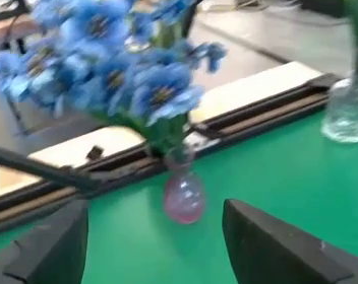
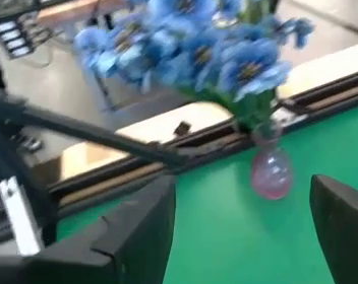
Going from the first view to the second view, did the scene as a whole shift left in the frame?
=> no
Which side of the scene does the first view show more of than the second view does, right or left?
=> right
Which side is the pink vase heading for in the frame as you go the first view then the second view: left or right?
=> right
